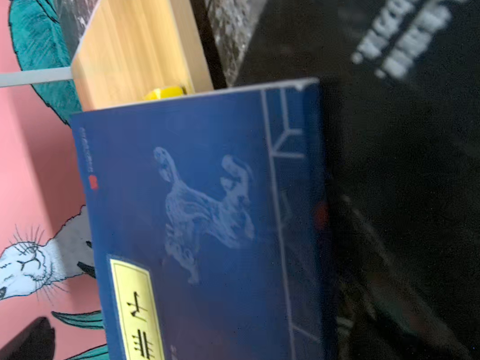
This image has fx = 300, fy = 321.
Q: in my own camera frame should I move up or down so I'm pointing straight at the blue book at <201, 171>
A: Needs to go up.
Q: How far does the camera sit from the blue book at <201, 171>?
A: It's about 10.0 centimetres away.
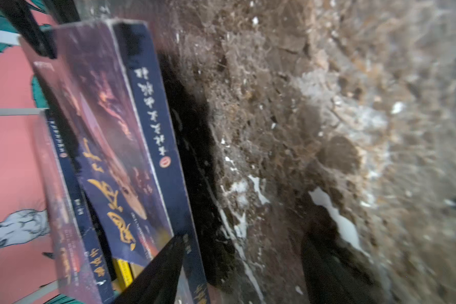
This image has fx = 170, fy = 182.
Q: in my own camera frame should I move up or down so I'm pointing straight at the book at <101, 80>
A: Needs to go up.
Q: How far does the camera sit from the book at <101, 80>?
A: It's about 7.0 centimetres away.
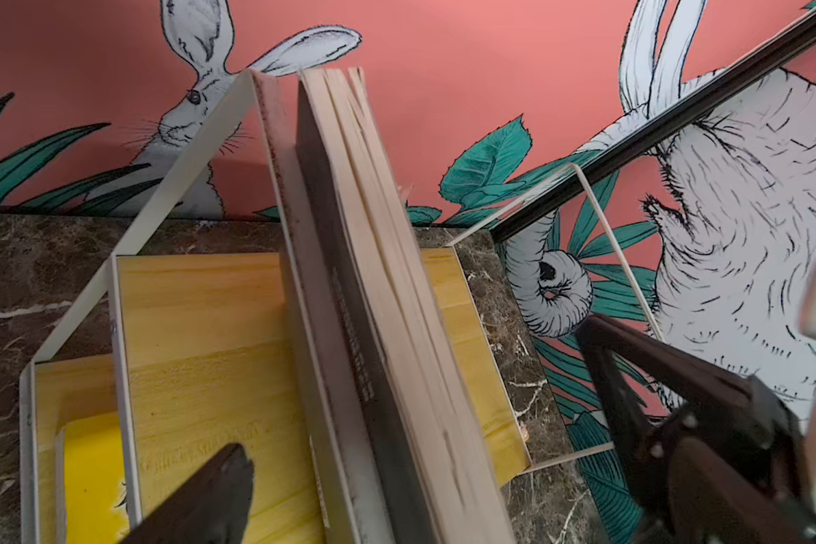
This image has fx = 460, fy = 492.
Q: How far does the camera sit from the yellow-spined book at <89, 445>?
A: It's about 32.0 centimetres away.
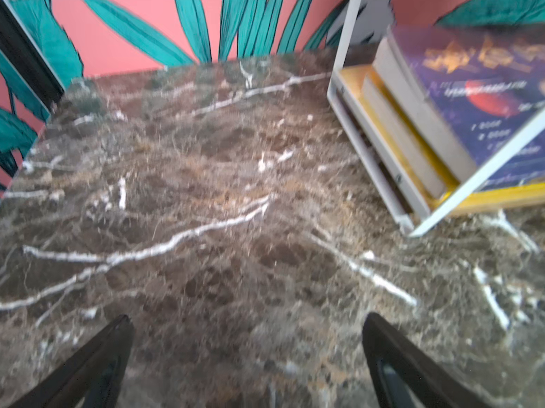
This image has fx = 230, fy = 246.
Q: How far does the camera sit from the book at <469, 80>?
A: It's about 18.4 centimetres away.
